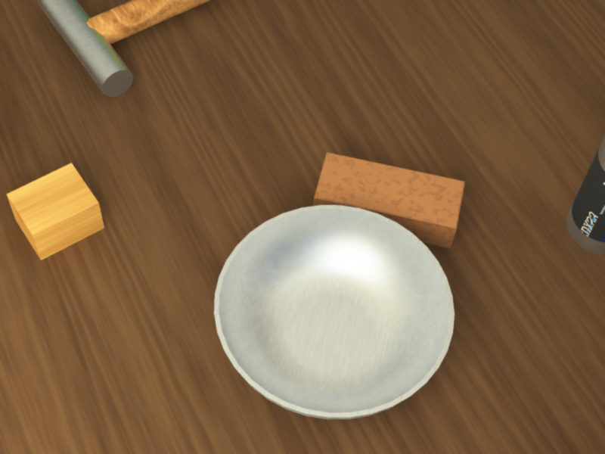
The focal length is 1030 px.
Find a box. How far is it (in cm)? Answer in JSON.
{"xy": [394, 195], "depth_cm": 72.5}
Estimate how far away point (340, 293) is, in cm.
70.8
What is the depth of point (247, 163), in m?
0.770
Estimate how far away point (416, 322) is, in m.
0.685
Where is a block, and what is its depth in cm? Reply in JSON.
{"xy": [56, 211], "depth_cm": 70.2}
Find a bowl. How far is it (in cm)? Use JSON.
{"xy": [333, 312], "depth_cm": 70.0}
